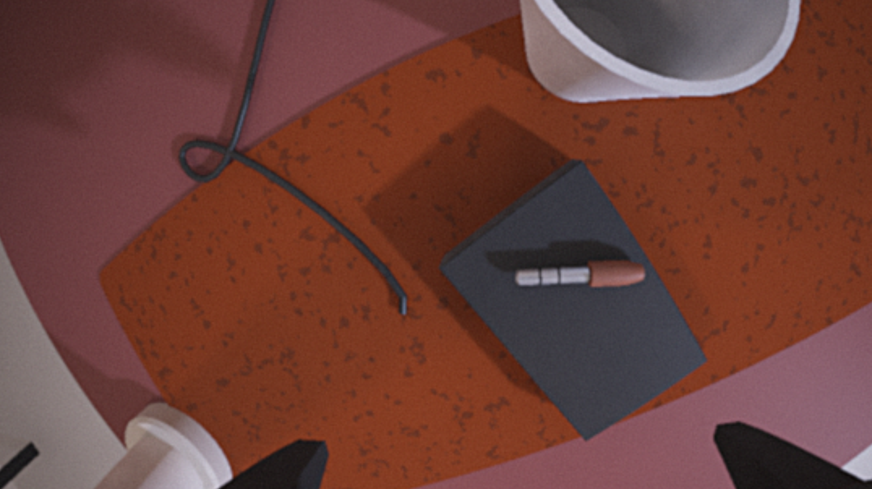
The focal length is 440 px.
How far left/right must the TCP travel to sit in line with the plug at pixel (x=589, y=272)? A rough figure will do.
right by 3 cm
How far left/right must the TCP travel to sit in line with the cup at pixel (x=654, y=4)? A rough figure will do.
right by 5 cm
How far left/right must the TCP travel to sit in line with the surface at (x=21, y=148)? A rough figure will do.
left by 36 cm
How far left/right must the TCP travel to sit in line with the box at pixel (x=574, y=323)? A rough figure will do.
right by 3 cm
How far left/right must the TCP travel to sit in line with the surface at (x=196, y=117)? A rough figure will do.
left by 16 cm
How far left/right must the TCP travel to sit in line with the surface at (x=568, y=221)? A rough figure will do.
right by 2 cm
